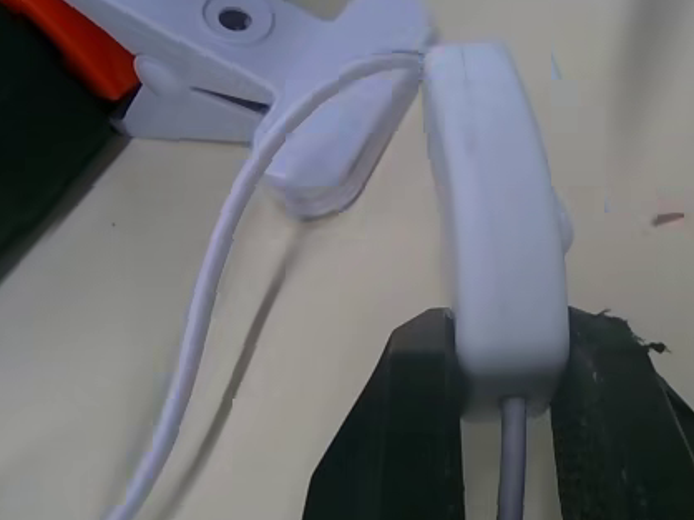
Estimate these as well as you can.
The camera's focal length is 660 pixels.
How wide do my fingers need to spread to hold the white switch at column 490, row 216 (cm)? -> 1.6
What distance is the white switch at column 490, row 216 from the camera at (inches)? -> 3.3
